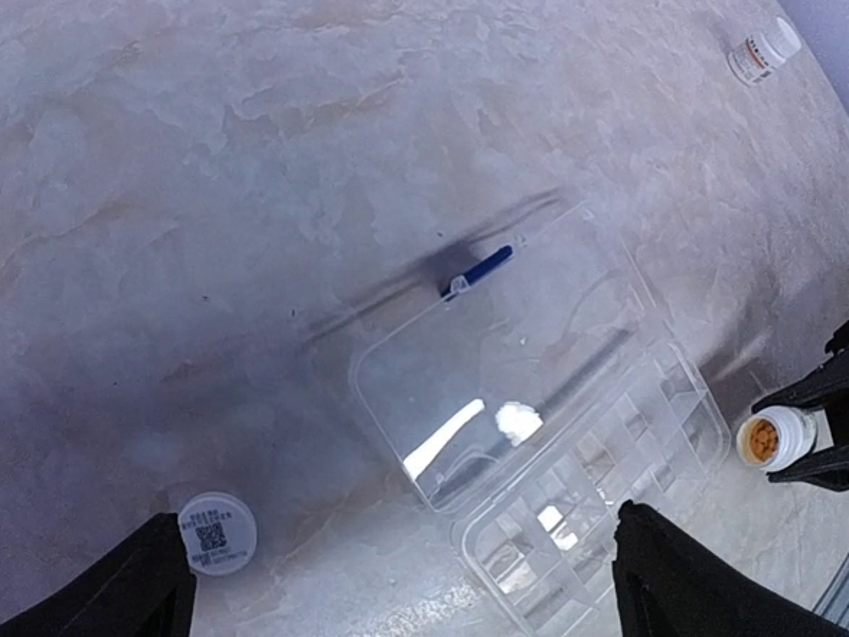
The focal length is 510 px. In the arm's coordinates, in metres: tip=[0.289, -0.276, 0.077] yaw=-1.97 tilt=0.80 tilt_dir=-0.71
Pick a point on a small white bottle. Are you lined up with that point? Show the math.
Small white bottle: pixel (766, 49)
Where the gripper would land, going straight down: (339, 504)
Gap right in the image ≈ 0.302 m
Gap up in the image ≈ 0.267 m
Image right, in the arm's axes = (cos(yaw), sin(yaw)) = (cos(-1.97), sin(-1.97)) = (-0.389, -0.921)
Image up, in the arm's axes = (-sin(yaw), cos(yaw)) = (0.921, -0.389)
Move = gap right * image right + gap up * image up = 0.302 * (-0.389, -0.921) + 0.267 * (0.921, -0.389) = (0.128, -0.382) m
Target = tip + move = (0.289, -0.276) + (0.128, -0.382) = (0.417, -0.658) m
Distance to move = sqrt(0.128^2 + (-0.382)^2) = 0.403 m
Lined up (within 0.02 m)? 0.403 >= 0.02, so no
